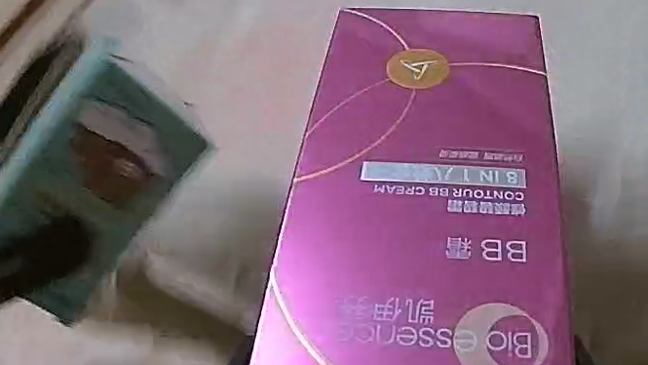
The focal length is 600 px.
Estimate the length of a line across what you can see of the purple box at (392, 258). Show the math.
Physical size ≈ 5.4 cm
Opposite edges: (275, 255), (565, 263)
Size in the image = sqrt((565 - 275)^2 + (263 - 255)^2) = 290 px
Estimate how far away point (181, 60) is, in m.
0.35
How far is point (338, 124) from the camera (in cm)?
13.2
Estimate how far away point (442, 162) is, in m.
0.12
